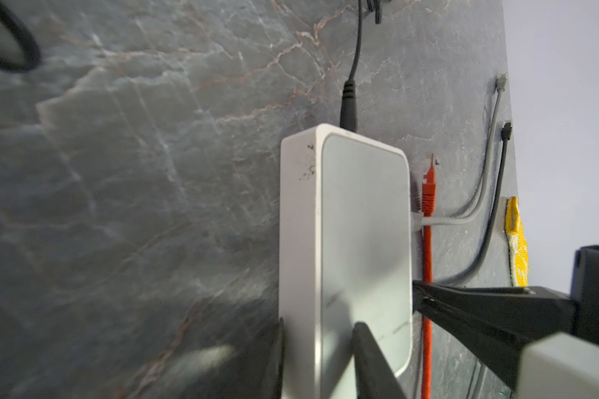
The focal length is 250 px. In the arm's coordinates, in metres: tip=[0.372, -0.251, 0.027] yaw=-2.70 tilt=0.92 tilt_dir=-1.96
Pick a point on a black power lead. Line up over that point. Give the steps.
Black power lead: pixel (19, 67)
Where the gripper would land: (311, 342)
Gap right in the image ≈ -0.078 m
Gap up in the image ≈ 0.073 m
Image right, in the arm's axes = (cos(yaw), sin(yaw)) = (cos(-2.70), sin(-2.70)) = (-0.904, -0.427)
Image up, in the arm's axes = (-sin(yaw), cos(yaw)) = (0.427, -0.904)
Move = gap right × image right + gap up × image up = -0.078 × (-0.904, -0.427) + 0.073 × (0.427, -0.904) = (0.102, -0.033) m
New position = tip + move = (0.372, -0.251) + (0.102, -0.033) = (0.474, -0.284) m
Distance to move = √(0.102² + (-0.033)²) = 0.107 m
Already lined up (within 0.02 m)? 0.107 ≥ 0.02, so no
